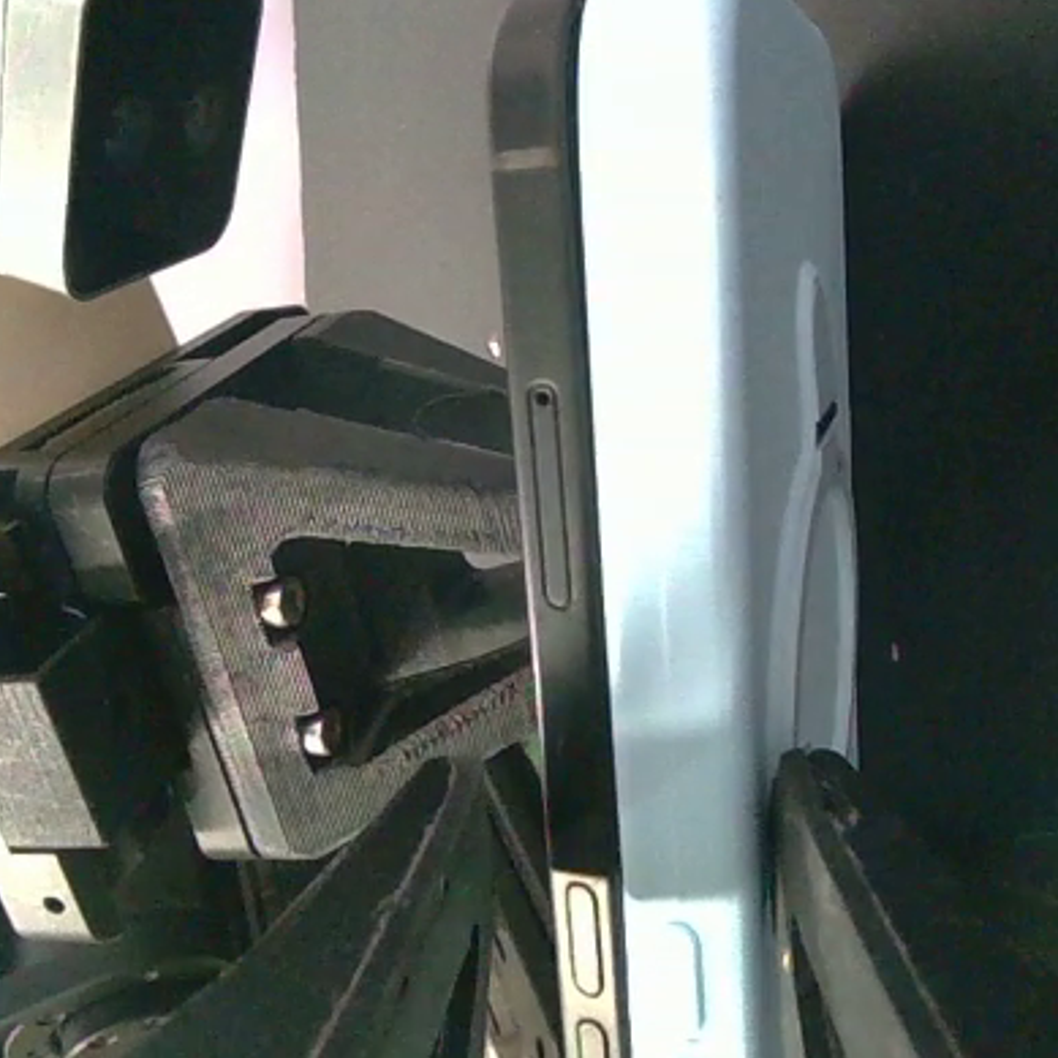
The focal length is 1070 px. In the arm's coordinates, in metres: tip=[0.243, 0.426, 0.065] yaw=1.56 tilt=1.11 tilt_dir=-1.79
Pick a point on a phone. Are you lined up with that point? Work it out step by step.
Phone: pixel (662, 85)
Spot straight below the gripper: (631, 806)
Gap right in the image ≈ -0.005 m, ignoring height (the point only appears right of the landing spot because of the viewpoint)
Gap up in the image ≈ 0.062 m
Image right, in the arm's axes = (cos(yaw), sin(yaw)) = (cos(1.56), sin(1.56)) = (0.011, 1.000)
Image up, in the arm's axes = (-sin(yaw), cos(yaw)) = (-1.000, 0.011)
Move = gap right × image right + gap up × image up = -0.005 × (0.011, 1.000) + 0.062 × (-1.000, 0.011) = (-0.062, -0.004) m
New position = tip + move = (0.243, 0.426) + (-0.062, -0.004) = (0.181, 0.422) m
Distance to move = √((-0.062)² + (-0.004)²) = 0.062 m
Lined up (within 0.02 m)? 0.062 ≥ 0.02, so no
